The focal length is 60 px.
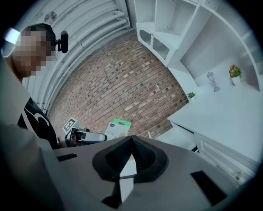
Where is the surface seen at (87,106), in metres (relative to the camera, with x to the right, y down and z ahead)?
(-0.736, 0.025, 0.906)

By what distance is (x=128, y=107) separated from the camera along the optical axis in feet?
2.65

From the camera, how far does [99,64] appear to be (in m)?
0.92

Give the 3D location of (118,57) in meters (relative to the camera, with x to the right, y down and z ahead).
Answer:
(-0.215, -0.781, 0.867)

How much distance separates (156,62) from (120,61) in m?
0.54

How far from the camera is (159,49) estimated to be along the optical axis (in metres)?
0.54

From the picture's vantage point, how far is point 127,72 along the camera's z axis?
2.729 feet

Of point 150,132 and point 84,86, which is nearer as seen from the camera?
point 150,132

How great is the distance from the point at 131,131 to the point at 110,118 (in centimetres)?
33.4

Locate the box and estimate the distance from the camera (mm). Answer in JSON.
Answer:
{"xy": [116, 127], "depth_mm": 190}

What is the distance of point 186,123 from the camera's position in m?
0.32

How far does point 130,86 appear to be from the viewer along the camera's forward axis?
2.678 feet

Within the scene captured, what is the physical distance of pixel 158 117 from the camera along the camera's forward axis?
2.453 feet

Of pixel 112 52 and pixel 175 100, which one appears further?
pixel 112 52

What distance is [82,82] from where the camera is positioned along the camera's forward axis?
0.95m

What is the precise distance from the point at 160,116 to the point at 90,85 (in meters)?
1.19

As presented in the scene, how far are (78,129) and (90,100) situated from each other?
88.1 cm

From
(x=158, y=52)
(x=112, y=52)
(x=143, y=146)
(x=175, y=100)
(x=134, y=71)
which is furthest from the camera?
(x=112, y=52)
